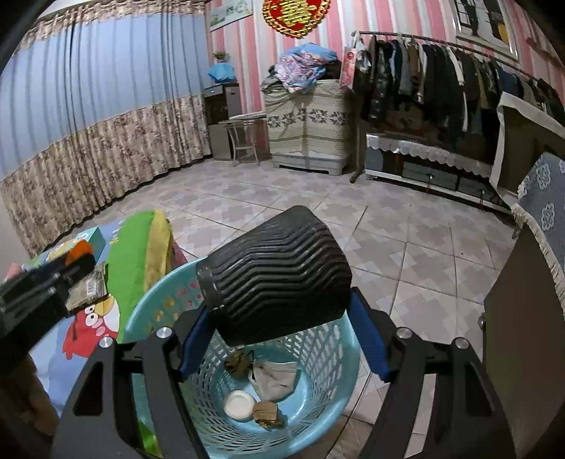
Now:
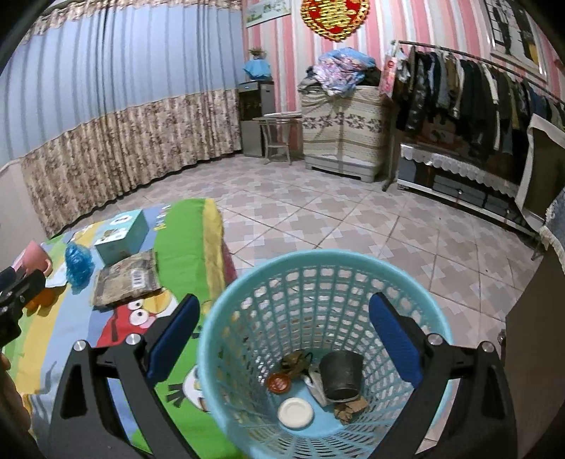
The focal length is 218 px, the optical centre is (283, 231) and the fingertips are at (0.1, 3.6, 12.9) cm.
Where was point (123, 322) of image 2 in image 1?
[81, 324]
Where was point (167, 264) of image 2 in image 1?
[114, 274]
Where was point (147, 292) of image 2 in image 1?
[97, 299]
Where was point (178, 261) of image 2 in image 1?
[123, 270]
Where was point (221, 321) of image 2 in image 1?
[143, 321]
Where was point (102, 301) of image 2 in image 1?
[66, 308]
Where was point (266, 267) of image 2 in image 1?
[184, 269]
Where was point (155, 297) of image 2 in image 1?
[103, 302]
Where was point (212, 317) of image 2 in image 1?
[133, 317]
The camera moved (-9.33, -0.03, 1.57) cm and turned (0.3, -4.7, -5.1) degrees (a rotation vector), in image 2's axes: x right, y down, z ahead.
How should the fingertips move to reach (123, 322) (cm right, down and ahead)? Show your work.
Match in image 1: (81, 324)
Lens distortion: too large to triangulate
Depth ≈ 19.5 cm
Right of the camera ≈ -19.4 cm
Down from the camera ≈ 11.0 cm
From the fingertips = (right, down, depth) − fingertips = (-19.4, 11.0, 19.5) − (0.1, 3.6, 12.9) = (-19.5, 7.4, 6.6) cm
Would the fingertips close on that exact spot? no
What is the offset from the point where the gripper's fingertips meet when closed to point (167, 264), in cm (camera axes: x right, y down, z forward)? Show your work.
Match in image 1: (114, 274)
Lens distortion: too large to triangulate
Depth ≈ 28.7 cm
Right of the camera ≈ -17.1 cm
Down from the camera ≈ 4.9 cm
From the fingertips = (right, down, depth) − fingertips = (-17.1, 4.9, 28.7) − (0.1, 3.6, 12.9) = (-17.2, 1.3, 15.8) cm
Would the fingertips close on that exact spot? no
